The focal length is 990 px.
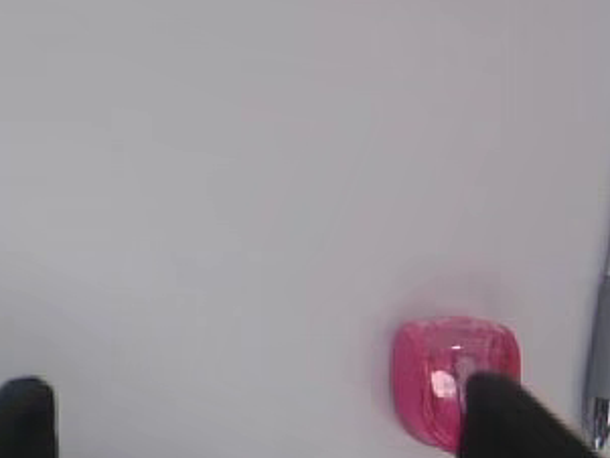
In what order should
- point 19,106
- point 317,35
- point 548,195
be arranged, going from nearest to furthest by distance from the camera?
point 19,106 → point 317,35 → point 548,195

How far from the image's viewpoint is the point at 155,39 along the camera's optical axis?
0.292m

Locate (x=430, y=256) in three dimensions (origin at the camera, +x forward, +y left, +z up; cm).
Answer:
(32.2, -4.0, -0.9)

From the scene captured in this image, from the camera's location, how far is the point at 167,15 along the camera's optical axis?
0.964 ft

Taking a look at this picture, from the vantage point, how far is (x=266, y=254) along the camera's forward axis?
30.2 centimetres

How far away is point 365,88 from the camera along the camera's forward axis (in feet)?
1.038

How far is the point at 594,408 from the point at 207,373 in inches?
5.11

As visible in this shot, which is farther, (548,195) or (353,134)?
(548,195)

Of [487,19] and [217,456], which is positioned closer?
[217,456]

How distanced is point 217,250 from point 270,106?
4.7 centimetres

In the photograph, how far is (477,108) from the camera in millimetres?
330

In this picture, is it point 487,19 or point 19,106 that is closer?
point 19,106

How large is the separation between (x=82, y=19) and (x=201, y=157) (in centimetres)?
5.3

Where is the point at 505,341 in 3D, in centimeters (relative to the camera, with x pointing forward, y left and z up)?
(31.4, -6.1, -3.4)

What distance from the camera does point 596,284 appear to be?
344 millimetres

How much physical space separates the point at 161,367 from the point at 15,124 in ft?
0.268

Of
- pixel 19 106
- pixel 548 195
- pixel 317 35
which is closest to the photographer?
pixel 19 106

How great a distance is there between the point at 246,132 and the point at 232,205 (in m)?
0.023

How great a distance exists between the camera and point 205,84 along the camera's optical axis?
11.71 inches

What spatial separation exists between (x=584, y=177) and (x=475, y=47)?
58 mm

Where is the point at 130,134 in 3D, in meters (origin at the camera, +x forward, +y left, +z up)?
(0.289, 0.051, 0.028)

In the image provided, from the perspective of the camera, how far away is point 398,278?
318mm

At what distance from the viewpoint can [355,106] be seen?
31.5 centimetres
